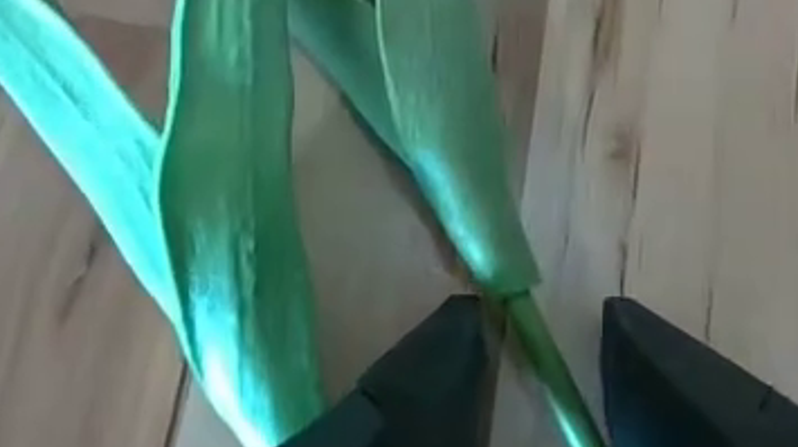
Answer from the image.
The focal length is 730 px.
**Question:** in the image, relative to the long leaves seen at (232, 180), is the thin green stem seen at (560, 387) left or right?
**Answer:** right

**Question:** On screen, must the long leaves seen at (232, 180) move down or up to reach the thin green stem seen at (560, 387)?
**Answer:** down

